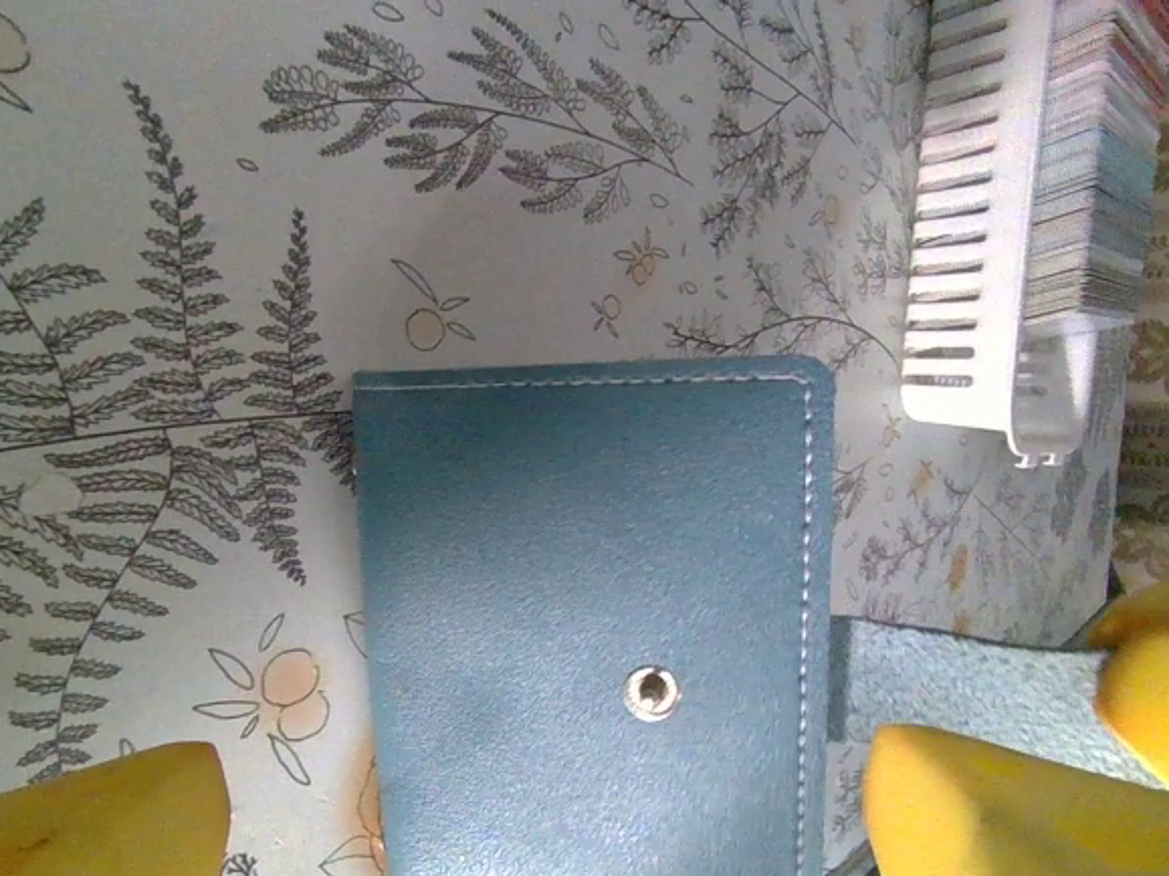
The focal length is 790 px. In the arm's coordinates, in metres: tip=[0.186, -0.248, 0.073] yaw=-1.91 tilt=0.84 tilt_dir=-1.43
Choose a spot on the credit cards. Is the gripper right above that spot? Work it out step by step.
Credit cards: pixel (1099, 142)
Where the gripper would land: (302, 661)
Offset right in the image ~ 0.236 m
Offset up in the image ~ 0.121 m
Image right, in the arm's axes = (cos(yaw), sin(yaw)) = (cos(-1.91), sin(-1.91)) = (-0.333, -0.943)
Image up, in the arm's axes = (-sin(yaw), cos(yaw)) = (0.943, -0.333)
Move = offset right * image right + offset up * image up = 0.236 * (-0.333, -0.943) + 0.121 * (0.943, -0.333) = (0.036, -0.263) m
Goal = tip + move = (0.186, -0.248) + (0.036, -0.263) = (0.222, -0.511) m
Length of the move = sqrt(0.036**2 + (-0.263)**2) = 0.265 m
Lined up (within 0.02 m)? 0.265 >= 0.02, so no
